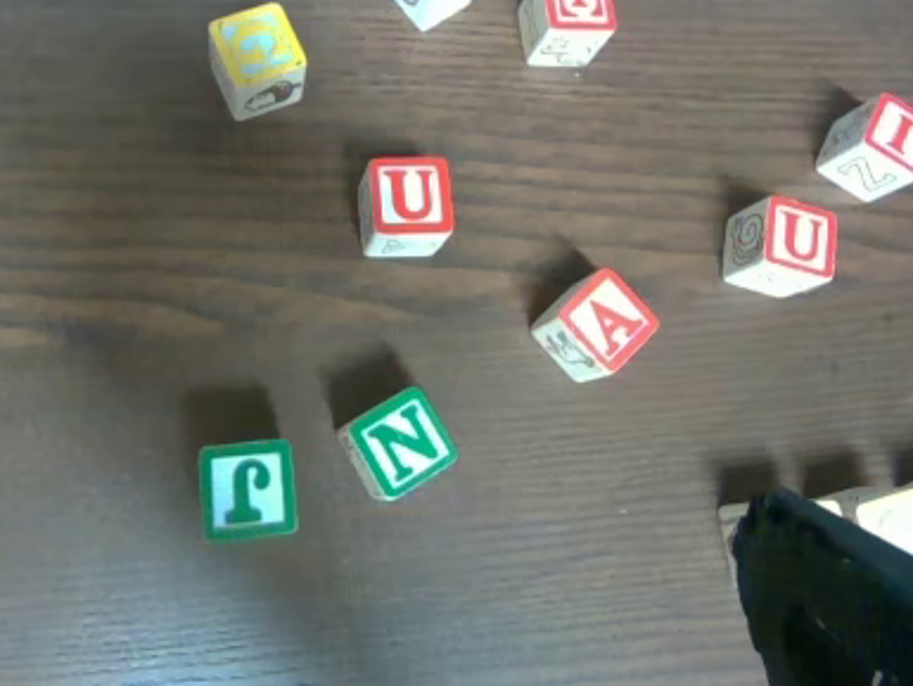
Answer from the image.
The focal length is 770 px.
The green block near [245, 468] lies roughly seventeen centimetres from the fingertips.
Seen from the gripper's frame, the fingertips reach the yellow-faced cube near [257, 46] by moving four centimetres to the left, two centimetres up and twenty-three centimetres forward.
